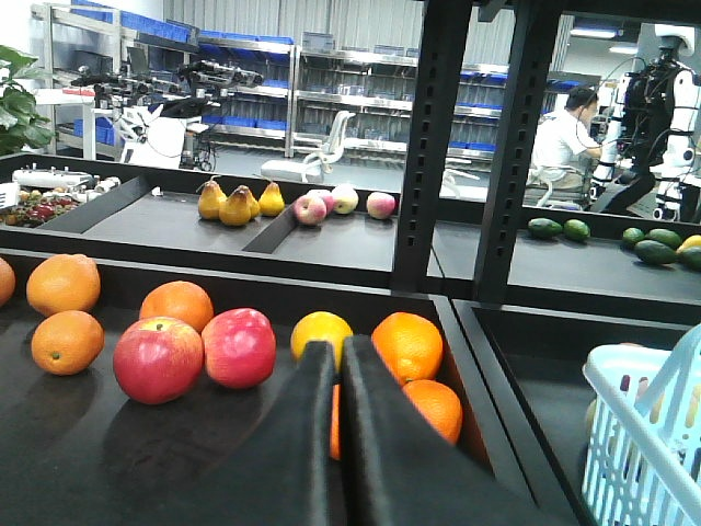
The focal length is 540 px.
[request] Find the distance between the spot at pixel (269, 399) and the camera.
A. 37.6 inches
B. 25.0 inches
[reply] B. 25.0 inches
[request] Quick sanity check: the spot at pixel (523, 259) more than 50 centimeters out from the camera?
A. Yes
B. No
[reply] A. Yes
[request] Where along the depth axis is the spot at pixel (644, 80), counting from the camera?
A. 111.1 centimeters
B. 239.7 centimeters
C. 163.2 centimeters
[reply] B. 239.7 centimeters
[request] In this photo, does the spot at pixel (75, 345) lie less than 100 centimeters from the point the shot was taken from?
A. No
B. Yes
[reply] B. Yes
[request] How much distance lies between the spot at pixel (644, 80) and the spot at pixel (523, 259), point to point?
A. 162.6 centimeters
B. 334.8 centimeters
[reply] A. 162.6 centimeters
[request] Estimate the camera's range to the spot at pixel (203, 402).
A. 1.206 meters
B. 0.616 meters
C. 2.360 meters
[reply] B. 0.616 meters
